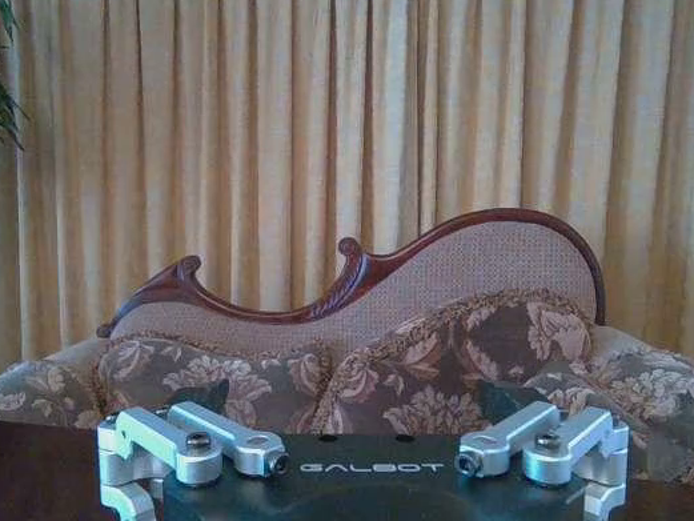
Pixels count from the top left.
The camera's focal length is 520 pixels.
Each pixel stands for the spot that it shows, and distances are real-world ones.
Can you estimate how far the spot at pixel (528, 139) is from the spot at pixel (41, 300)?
93in

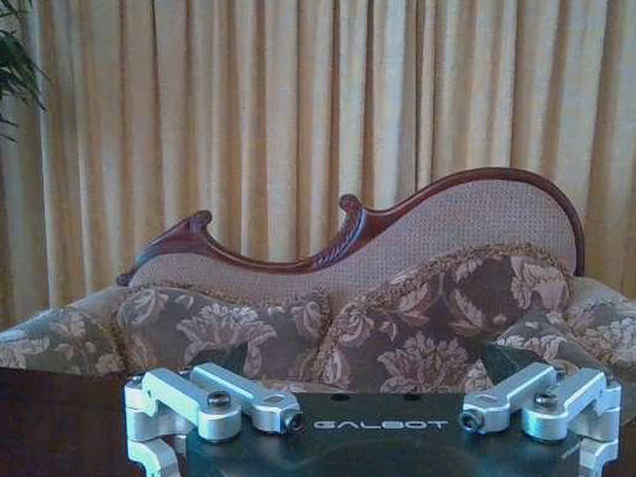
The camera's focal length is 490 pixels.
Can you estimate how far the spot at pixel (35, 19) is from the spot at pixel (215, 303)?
72in

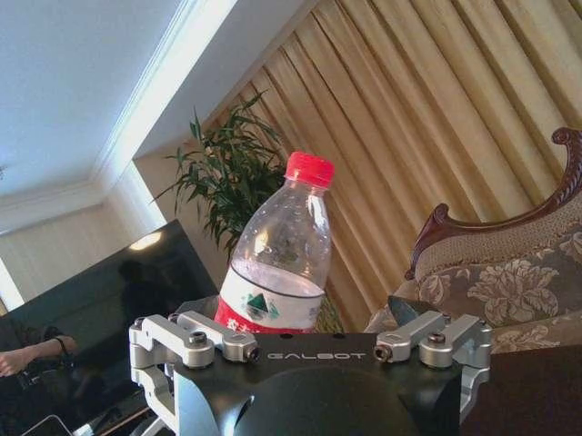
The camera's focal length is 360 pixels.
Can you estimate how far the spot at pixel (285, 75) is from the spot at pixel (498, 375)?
99in

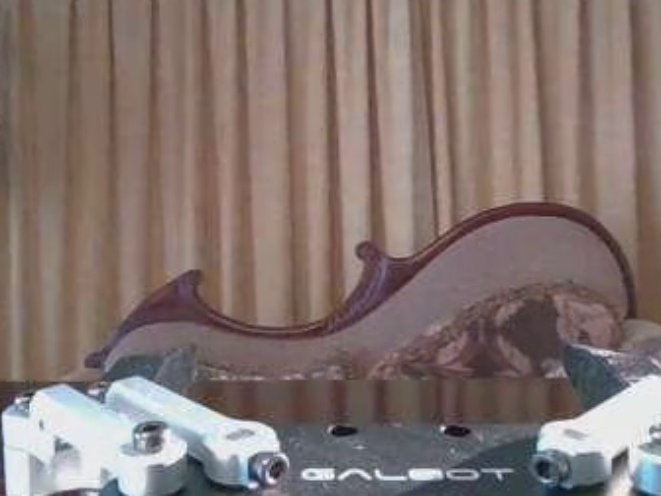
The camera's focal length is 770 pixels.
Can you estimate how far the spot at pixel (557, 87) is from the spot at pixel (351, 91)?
31in

